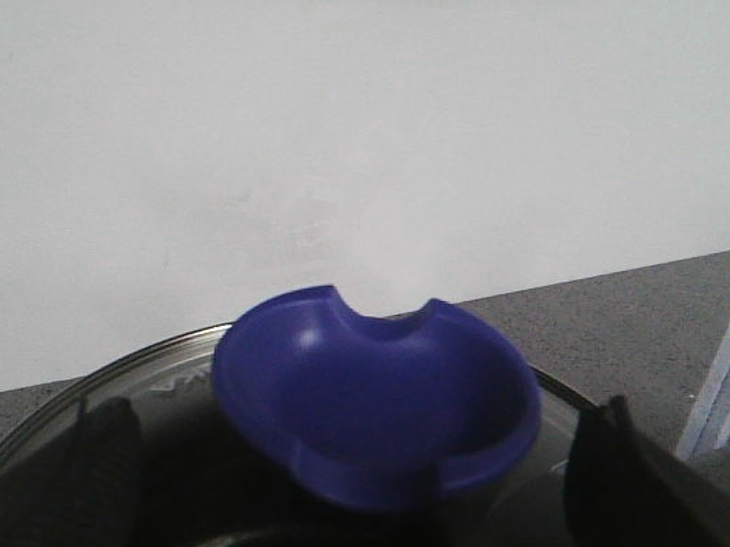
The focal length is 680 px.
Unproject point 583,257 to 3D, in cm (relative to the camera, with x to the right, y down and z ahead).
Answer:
(18.0, -1.3, 56.1)

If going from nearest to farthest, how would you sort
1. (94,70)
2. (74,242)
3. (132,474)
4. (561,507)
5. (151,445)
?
(132,474), (151,445), (561,507), (94,70), (74,242)

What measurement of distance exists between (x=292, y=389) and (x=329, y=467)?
1.07 inches

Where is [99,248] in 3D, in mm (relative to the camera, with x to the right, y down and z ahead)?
(-148, -14, 378)

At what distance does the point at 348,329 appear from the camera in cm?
14.4

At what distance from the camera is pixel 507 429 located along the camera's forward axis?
4.68 inches

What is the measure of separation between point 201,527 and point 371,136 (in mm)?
267

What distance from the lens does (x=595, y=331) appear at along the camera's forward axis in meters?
0.49

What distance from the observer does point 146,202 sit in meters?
0.38

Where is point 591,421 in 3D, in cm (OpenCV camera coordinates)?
(3.3, 2.1, 9.9)

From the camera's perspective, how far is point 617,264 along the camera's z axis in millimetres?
583

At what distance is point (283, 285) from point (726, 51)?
0.38 metres

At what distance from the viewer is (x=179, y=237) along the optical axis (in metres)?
0.40

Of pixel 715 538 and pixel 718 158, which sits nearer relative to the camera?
pixel 715 538

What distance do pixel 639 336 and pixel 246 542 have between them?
36.1cm

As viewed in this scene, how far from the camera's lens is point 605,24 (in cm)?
45.6

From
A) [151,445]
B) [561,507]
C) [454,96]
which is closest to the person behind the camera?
[151,445]

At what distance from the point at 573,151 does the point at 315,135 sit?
20.6 cm

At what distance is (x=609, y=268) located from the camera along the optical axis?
0.58 m

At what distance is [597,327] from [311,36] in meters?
0.29

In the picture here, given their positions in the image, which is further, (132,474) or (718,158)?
(718,158)

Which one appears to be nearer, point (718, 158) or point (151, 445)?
point (151, 445)

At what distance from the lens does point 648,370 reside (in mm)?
465
